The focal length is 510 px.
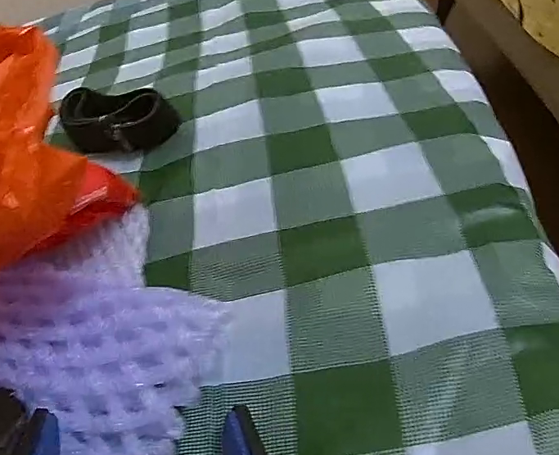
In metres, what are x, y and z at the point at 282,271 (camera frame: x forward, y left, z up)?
(0.161, -0.001, -0.014)

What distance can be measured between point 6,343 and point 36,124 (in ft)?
0.218

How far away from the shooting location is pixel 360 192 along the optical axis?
0.181 m

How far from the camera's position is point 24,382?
12.0cm

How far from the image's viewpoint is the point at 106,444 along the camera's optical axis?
11.0 centimetres

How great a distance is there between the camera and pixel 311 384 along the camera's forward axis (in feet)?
0.428

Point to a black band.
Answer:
[119, 116]

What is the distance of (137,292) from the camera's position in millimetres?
134

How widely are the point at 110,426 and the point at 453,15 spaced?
1283mm

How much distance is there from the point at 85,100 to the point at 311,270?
155 millimetres

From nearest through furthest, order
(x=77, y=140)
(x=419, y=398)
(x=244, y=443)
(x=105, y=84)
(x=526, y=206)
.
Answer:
(x=244, y=443)
(x=419, y=398)
(x=526, y=206)
(x=77, y=140)
(x=105, y=84)

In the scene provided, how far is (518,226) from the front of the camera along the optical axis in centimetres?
15.5

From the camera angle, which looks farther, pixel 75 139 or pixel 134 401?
pixel 75 139

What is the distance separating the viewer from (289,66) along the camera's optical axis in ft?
0.867

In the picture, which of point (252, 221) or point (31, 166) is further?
point (252, 221)

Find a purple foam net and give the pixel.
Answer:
[90, 352]

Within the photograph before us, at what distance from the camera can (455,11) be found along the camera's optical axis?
1.141 m

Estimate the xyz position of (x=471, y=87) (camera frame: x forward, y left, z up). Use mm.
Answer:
(223, -95, 67)

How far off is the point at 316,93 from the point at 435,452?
173mm
